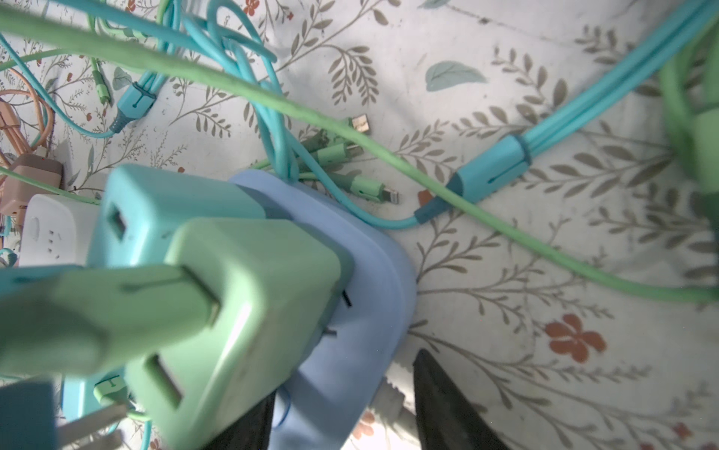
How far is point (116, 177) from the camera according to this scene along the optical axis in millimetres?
60

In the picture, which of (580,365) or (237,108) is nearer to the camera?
(580,365)

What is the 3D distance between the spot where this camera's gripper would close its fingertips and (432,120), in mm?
96

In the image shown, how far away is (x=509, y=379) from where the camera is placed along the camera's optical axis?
9.0 centimetres

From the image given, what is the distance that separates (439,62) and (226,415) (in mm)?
128

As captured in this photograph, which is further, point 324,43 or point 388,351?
point 324,43

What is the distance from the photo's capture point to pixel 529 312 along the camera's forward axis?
0.291 feet

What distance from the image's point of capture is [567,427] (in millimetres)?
83

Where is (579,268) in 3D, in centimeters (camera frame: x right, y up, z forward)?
(7.5, -1.5, 8.1)

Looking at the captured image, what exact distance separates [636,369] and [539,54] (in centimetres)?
10.1

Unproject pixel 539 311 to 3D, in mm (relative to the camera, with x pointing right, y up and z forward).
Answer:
(67, -30, 87)

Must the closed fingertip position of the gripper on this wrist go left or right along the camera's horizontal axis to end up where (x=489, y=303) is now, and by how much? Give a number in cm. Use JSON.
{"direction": "right", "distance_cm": 5.4}

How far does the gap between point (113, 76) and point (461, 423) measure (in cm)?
31.6

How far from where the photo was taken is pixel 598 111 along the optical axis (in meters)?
0.074

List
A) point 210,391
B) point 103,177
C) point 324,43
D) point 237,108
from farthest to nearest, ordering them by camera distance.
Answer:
1. point 103,177
2. point 237,108
3. point 324,43
4. point 210,391

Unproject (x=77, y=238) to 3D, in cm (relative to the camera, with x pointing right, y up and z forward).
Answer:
(-18.5, -1.3, 17.2)

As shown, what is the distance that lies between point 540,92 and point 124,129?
0.905 feet

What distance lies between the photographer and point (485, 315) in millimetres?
94

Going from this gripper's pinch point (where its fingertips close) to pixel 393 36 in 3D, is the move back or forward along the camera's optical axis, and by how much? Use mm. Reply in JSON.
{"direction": "forward", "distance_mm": 18}

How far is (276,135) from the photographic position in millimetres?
97

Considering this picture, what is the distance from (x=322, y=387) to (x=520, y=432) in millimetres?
72

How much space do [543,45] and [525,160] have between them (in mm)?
42

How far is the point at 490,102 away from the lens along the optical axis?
9.6 cm

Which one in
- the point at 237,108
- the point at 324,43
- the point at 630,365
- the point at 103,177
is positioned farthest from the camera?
the point at 103,177

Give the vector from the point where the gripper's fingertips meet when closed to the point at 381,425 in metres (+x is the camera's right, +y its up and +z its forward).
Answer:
(0.016, -0.033, 0.015)

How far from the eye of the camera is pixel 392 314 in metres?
0.079
